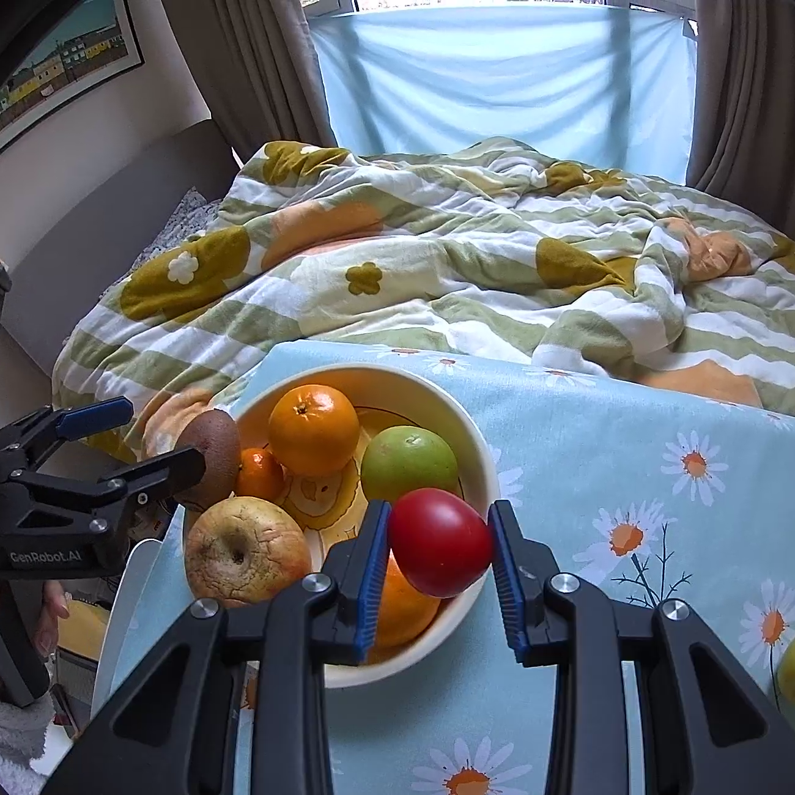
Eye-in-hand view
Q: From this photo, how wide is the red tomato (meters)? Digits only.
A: 0.029
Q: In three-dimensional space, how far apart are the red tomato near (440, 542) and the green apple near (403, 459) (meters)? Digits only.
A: 0.087
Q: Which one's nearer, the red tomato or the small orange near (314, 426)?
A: red tomato
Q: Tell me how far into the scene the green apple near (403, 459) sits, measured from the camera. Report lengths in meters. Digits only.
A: 0.183
